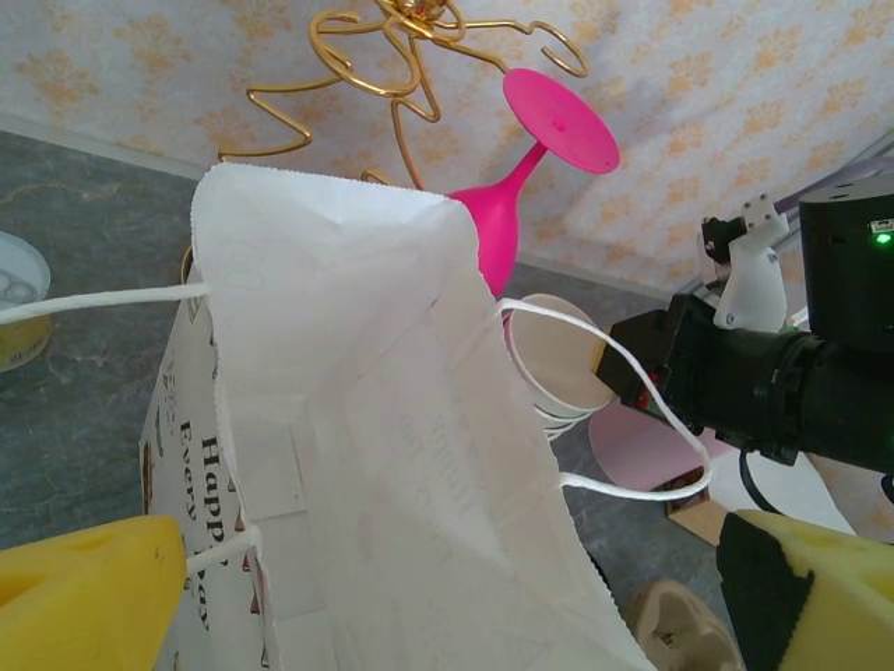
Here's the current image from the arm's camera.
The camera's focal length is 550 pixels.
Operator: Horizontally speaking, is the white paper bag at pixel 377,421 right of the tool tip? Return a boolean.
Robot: False
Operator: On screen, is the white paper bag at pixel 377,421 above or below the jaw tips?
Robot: Above.
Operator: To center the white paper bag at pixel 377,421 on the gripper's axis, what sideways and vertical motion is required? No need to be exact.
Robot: 0.04 meters to the left and 0.12 meters down.
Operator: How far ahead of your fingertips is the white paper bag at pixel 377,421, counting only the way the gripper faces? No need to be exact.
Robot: 0.20 meters.
